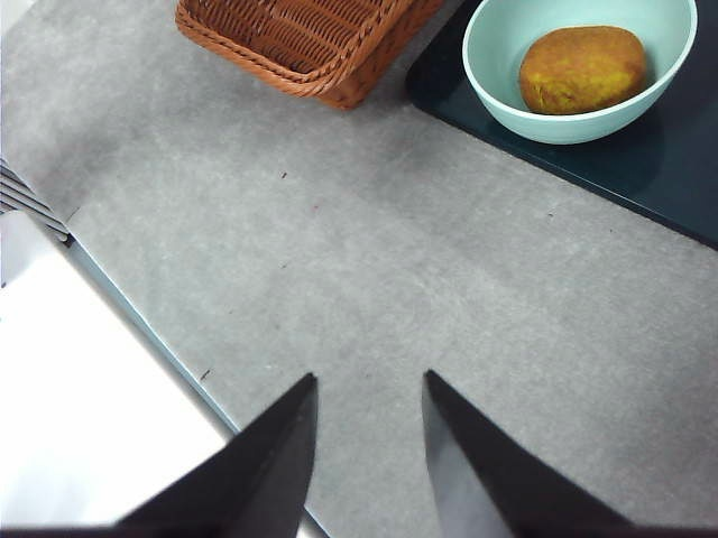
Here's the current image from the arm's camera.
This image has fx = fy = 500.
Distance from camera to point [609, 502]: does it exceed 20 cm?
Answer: yes
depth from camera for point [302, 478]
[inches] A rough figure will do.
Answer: Roughly 4 in from the viewpoint.
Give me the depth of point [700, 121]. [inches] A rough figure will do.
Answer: Somewhere near 12 in.
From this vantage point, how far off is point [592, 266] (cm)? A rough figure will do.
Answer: 29 cm or so.
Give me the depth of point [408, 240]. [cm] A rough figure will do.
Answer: The depth is 33 cm.
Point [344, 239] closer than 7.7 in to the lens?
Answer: no
